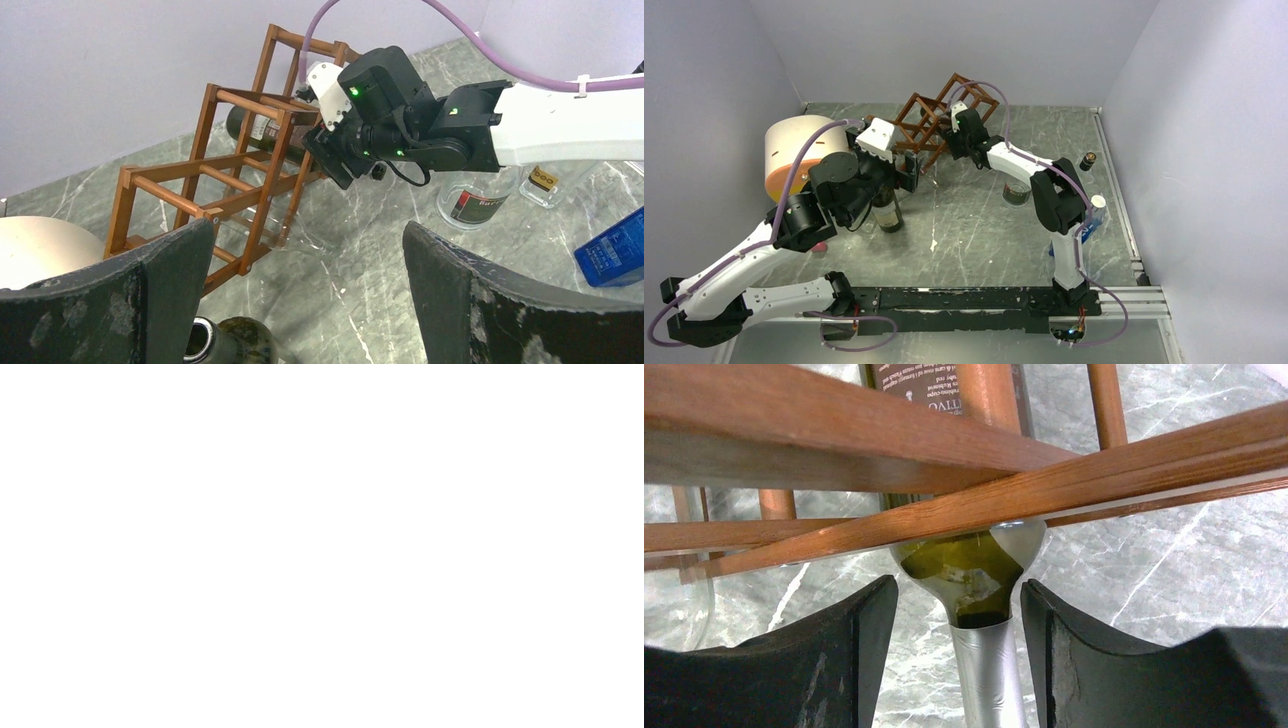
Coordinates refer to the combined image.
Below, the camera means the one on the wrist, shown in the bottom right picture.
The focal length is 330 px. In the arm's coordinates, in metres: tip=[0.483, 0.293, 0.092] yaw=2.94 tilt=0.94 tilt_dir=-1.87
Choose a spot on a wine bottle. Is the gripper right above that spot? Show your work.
Wine bottle: pixel (970, 568)
Going straight down, the gripper lands at: (959, 585)
Error right in the image ≈ 0.002 m
Error up in the image ≈ 0.007 m
Image right, in the arm's axes = (cos(yaw), sin(yaw)) = (cos(2.94), sin(2.94)) = (-0.980, 0.200)
Image up, in the arm's axes = (-sin(yaw), cos(yaw)) = (-0.200, -0.980)
Move = error right × image right + error up × image up = 0.002 × (-0.980, 0.200) + 0.007 × (-0.200, -0.980) = (-0.003, -0.006) m
New position = tip + move = (0.483, 0.293) + (-0.003, -0.006) = (0.480, 0.287) m
Length of the move = √((-0.003)² + (-0.006)²) = 0.007 m
Lined up (within 0.02 m)? 0.007 < 0.02, so yes
